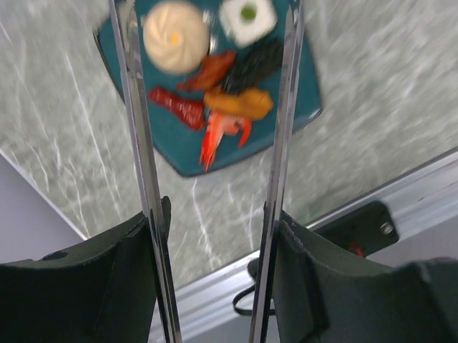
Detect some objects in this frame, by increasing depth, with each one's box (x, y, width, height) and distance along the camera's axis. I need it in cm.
- round beige toy: [143, 0, 67, 75]; 23.4 cm
- dark green toy vegetable: [222, 38, 61, 57]; 25.9 cm
- teal tray: [94, 0, 227, 177]; 29.7 cm

